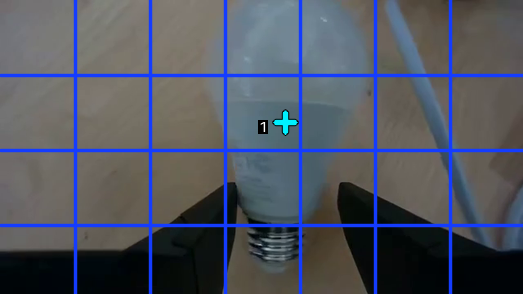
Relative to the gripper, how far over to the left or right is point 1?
It's 0.2 centimeters left.
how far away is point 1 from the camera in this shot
Around 10.1 centimeters.
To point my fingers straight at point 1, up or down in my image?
Up, as the camera sees it.
